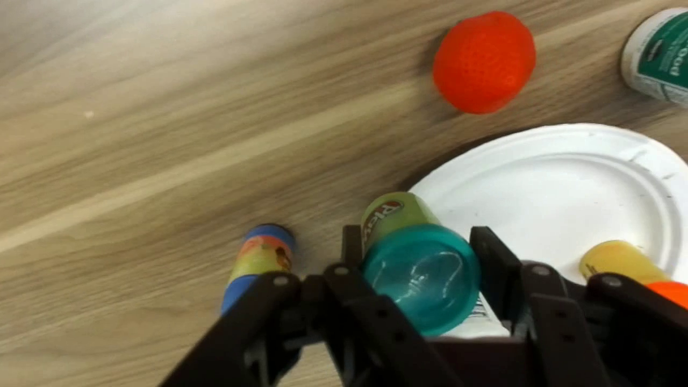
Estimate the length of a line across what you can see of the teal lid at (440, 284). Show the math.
Real span ≈ 4.5 cm
Edge pixels: (388, 235), (469, 312)
Span in pixels = √((469 − 388)² + (312 − 235)²) = 112 px
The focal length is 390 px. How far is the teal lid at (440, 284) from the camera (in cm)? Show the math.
Depth = focal length × real span ÷ span in pixels = 390 × 4.5 ÷ 112 = 15.7 cm
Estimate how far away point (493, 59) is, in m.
0.165
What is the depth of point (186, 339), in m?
0.298
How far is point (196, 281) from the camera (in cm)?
27.2
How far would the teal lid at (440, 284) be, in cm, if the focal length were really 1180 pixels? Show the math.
Depth = focal length × real span ÷ span in pixels = 1180 × 4.5 ÷ 112 = 47.4 cm
